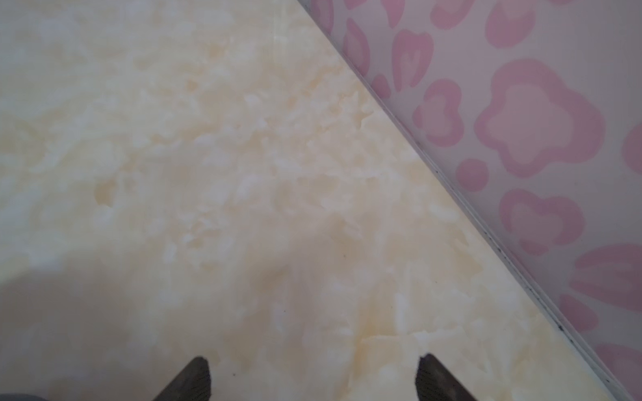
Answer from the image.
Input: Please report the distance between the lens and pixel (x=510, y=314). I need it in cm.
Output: 19.9
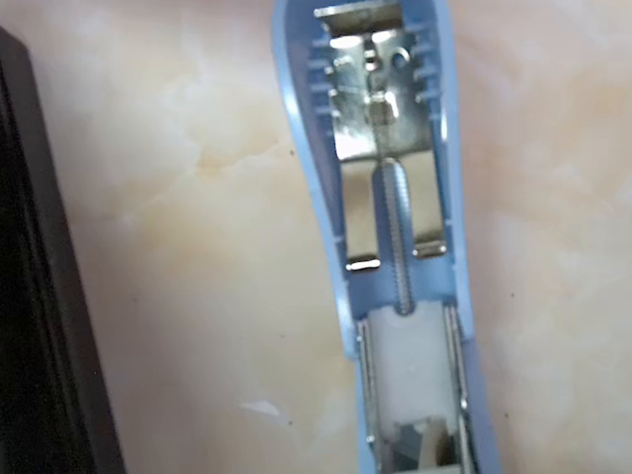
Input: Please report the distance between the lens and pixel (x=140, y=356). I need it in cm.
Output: 12.3
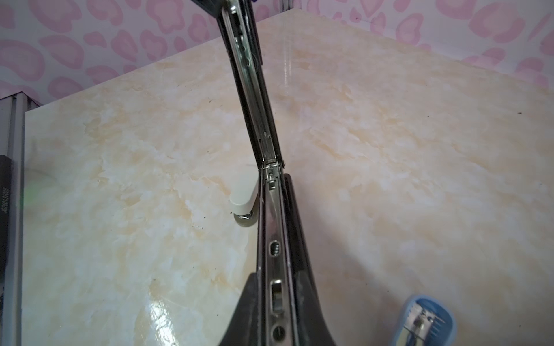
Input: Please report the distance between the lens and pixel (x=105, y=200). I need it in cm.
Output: 24.7
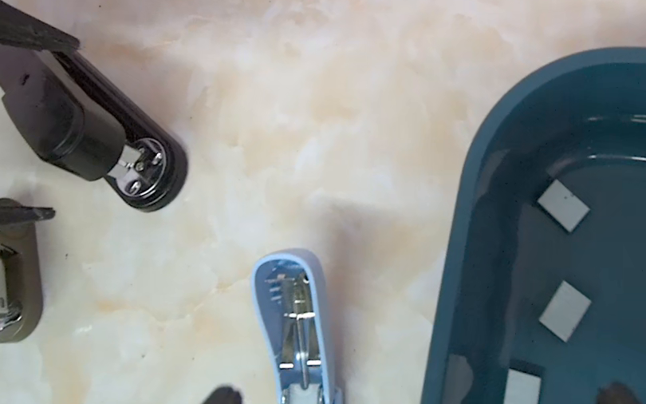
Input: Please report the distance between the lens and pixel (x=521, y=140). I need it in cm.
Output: 18.6
